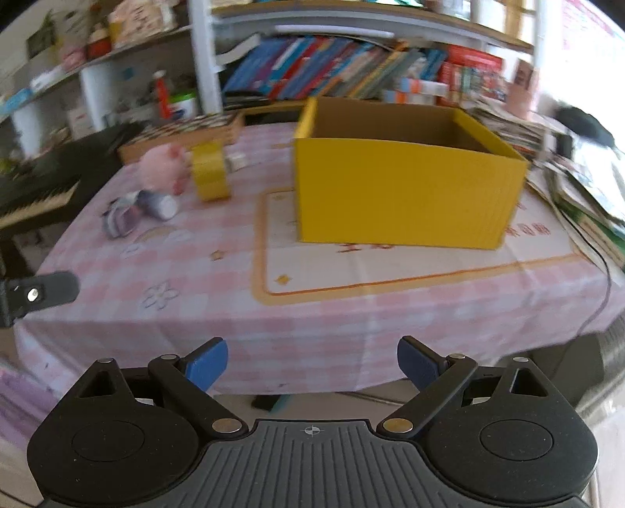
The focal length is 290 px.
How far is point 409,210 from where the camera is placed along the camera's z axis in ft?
0.905

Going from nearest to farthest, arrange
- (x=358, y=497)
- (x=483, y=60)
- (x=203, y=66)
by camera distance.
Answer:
(x=358, y=497), (x=203, y=66), (x=483, y=60)

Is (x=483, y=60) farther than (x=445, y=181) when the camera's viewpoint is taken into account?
Yes

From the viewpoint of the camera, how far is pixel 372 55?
0.623 meters

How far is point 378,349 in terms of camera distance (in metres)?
0.288

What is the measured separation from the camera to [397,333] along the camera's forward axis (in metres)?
0.270

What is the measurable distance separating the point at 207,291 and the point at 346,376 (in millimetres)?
184

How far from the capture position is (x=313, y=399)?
0.895 meters

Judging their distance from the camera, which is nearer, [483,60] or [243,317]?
[243,317]

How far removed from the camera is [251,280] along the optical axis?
27.9cm

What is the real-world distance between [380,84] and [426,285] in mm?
677

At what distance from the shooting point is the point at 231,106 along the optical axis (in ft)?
2.147

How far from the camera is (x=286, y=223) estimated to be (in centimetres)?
34.3

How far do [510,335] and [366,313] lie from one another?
0.747 feet

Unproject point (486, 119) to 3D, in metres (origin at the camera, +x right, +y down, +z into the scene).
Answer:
(0.424, -0.370, 0.553)

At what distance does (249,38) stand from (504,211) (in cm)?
68.6

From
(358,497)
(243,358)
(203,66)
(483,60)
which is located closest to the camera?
(358,497)

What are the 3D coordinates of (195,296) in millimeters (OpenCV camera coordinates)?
(-115, 25, 266)

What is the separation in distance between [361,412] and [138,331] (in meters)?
0.799

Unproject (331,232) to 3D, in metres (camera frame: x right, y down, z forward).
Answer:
(0.018, -0.039, 0.304)

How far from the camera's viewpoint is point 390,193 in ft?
0.864

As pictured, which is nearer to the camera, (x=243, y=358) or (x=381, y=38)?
(x=243, y=358)

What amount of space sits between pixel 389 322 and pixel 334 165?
15.1cm
